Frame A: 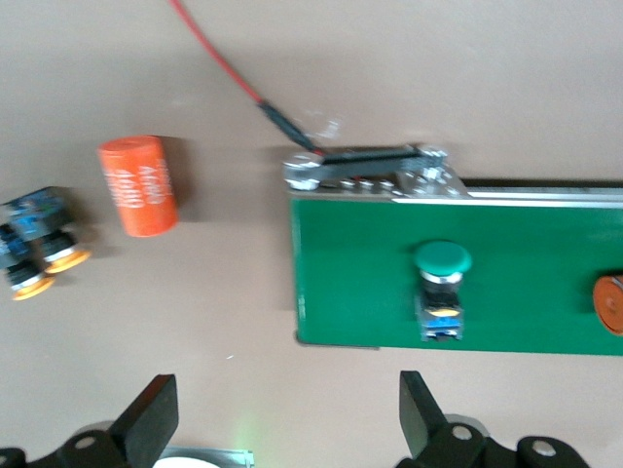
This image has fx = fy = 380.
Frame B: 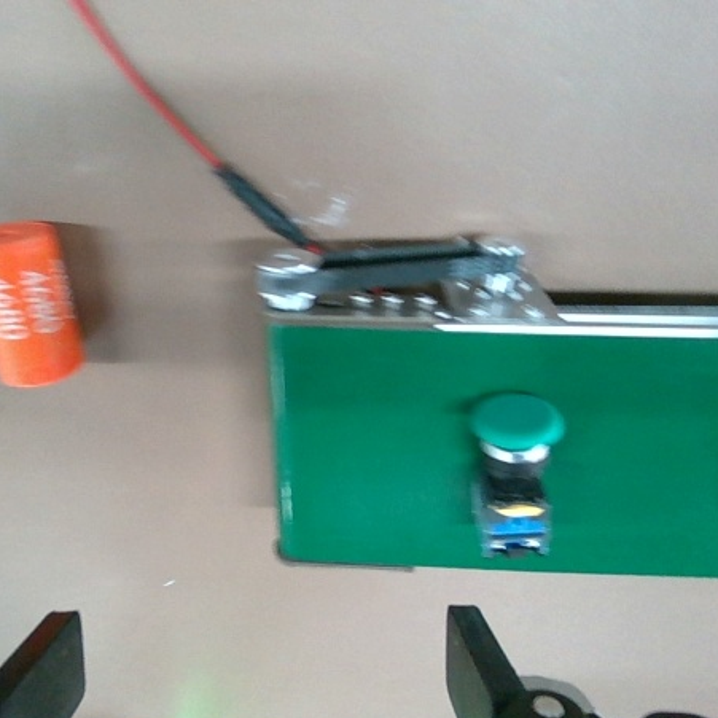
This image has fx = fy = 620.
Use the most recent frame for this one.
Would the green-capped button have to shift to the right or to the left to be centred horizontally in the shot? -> left
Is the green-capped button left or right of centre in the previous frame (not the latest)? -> right
